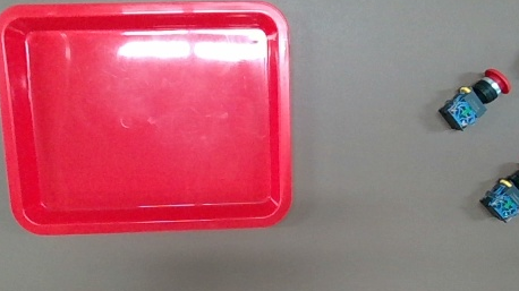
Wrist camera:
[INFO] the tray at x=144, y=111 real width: 335 mm.
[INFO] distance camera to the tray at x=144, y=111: 541 mm.
